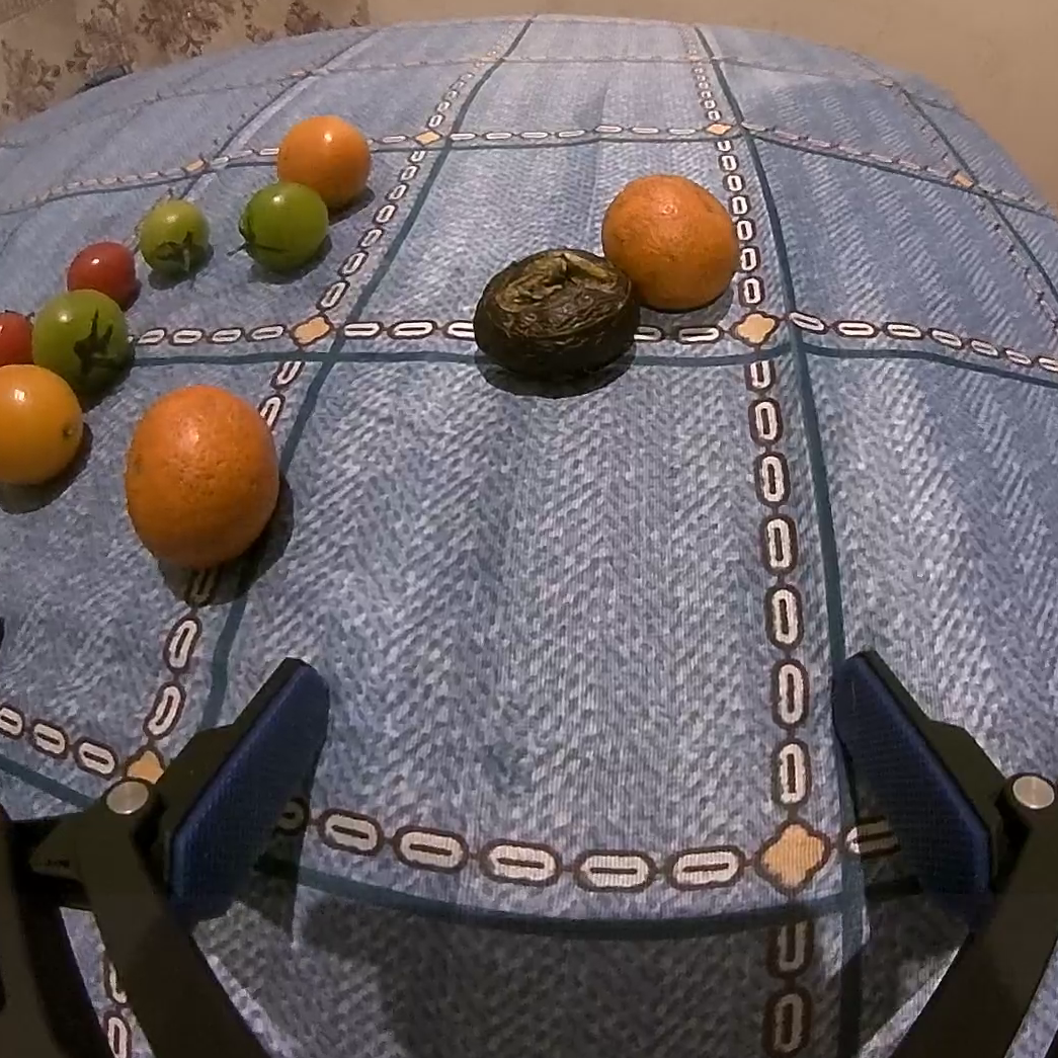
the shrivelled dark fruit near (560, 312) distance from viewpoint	5.6 inches
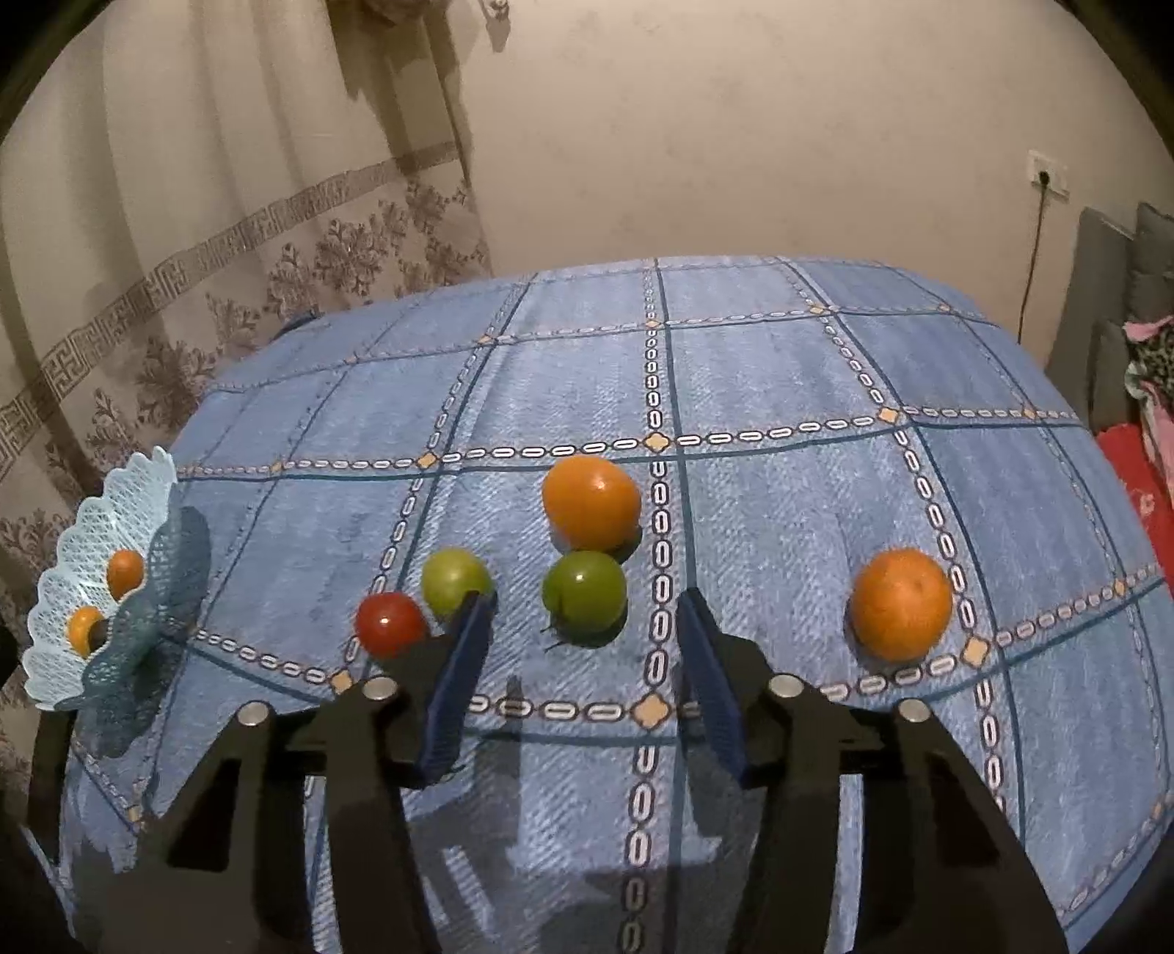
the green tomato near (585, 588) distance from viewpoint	5.9 inches
